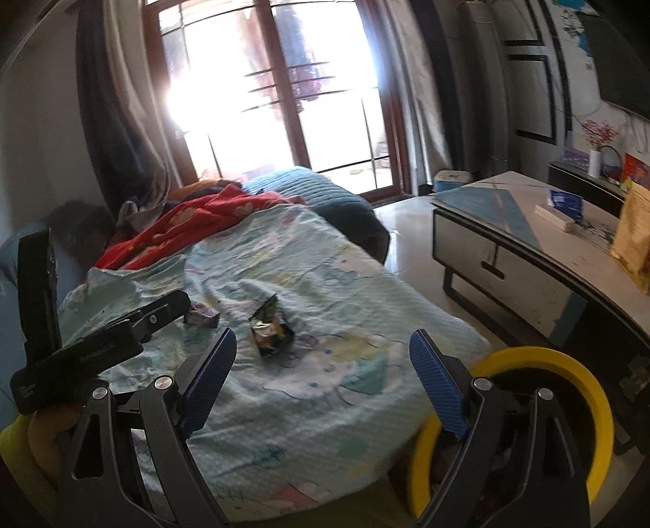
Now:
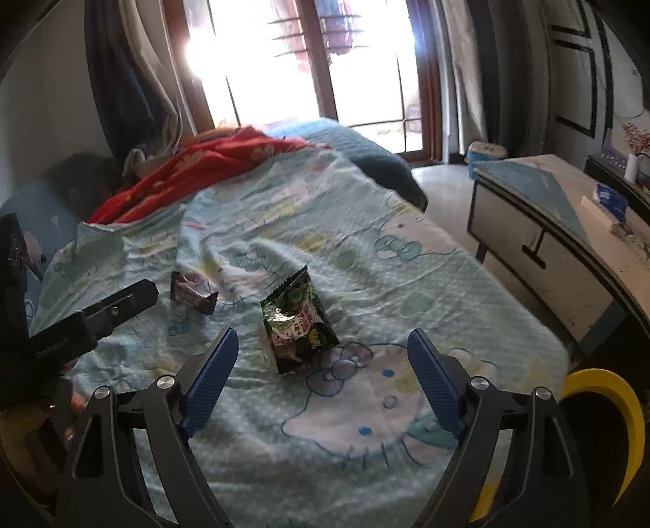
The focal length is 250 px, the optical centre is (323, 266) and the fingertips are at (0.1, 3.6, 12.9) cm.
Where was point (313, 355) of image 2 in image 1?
[281, 344]
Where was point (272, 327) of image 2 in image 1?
[256, 331]
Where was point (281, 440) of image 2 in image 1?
[262, 393]
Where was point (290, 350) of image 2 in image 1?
[267, 343]
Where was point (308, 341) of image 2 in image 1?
[278, 336]
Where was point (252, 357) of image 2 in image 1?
[244, 351]
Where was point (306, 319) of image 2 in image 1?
[277, 324]
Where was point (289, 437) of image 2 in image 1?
[267, 390]
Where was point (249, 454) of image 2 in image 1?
[243, 404]
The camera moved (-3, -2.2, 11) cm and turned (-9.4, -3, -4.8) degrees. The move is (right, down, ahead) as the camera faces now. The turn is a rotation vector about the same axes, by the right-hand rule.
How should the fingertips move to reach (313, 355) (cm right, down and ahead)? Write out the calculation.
Same point in image 1: (281, 344)
Lens distortion: small
Without the rotation = (281, 344) rotated by (9.4, 3, 4.8) degrees = (291, 297)
Disparity in y = 297 - 355 = -58 px
Pixels from centre = 297 - 266 = 31 px
Depth = (focal length * move down - pixels from centre * move ahead) / disparity = (250 * (-2.2) - 31 * 11) / (-58) = (-550 - 341) / (-58) = -891 / (-58) = 15.4 cm
Right of the camera ≈ -0.7 cm
Down from the camera ≈ 5.8 cm
Offset = (right, down, depth) - fingertips = (-0.7, 5.8, 15.4) - (0.1, 3.6, 12.9) = (-0.8, 2.2, 2.5) cm
Is that point where the fingertips would close? no
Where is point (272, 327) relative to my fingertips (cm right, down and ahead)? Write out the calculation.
Same point in image 1: (256, 331)
Lens distortion: small
Without the rotation = (256, 331) rotated by (9.4, 3, 4.8) degrees = (268, 283)
Disparity in y = 283 - 327 = -44 px
Pixels from centre = 283 - 266 = 17 px
Depth = (focal length * move down - pixels from centre * move ahead) / disparity = (250 * (-2.2) - 17 * 11) / (-44) = (-550 - 187) / (-44) = -737 / (-44) = 16.8 cm
Right of the camera ≈ -3.5 cm
Down from the camera ≈ 4.3 cm
Offset = (right, down, depth) - fingertips = (-3.5, 4.3, 16.8) - (0.1, 3.6, 12.9) = (-3.6, 0.7, 3.9) cm
Is that point where the fingertips would close? no
